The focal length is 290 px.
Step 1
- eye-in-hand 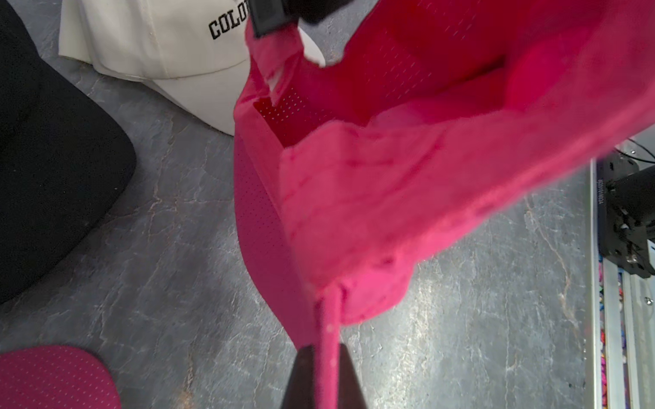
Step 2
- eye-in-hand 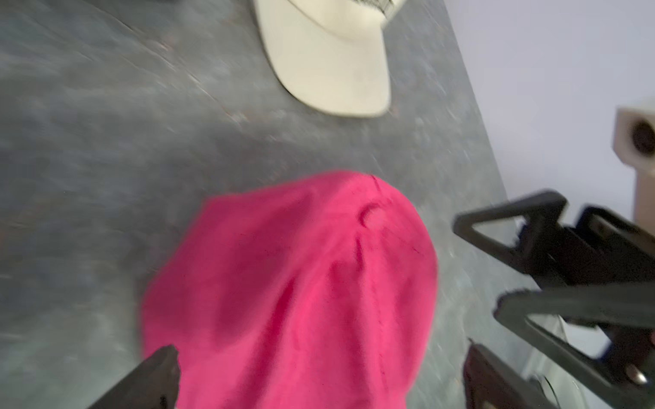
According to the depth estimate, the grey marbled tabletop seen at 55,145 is 15.2 cm from the camera.
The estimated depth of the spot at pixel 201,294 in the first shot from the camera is 23.5 cm.
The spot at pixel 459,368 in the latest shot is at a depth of 36.1 cm.
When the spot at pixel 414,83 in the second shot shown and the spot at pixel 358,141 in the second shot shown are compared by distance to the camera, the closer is the spot at pixel 358,141 in the second shot shown.
